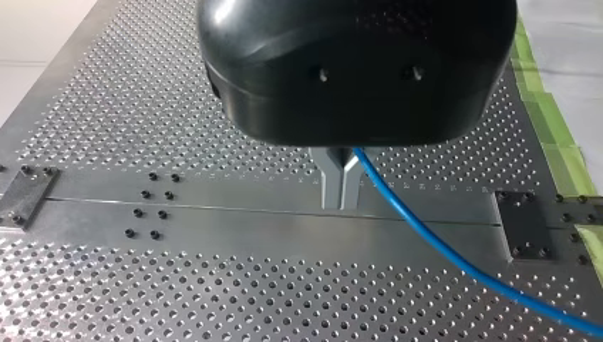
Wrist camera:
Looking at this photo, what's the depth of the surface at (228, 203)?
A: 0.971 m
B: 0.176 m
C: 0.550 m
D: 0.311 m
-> C
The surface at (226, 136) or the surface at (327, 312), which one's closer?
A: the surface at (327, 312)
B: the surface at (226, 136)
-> A
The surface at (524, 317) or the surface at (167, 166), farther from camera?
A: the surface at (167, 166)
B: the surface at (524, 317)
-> A
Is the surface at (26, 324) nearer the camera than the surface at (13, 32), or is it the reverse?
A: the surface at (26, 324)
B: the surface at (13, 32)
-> A
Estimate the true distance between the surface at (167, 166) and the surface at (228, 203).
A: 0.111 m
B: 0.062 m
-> A
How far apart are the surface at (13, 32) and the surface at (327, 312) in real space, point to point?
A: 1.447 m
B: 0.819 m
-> B
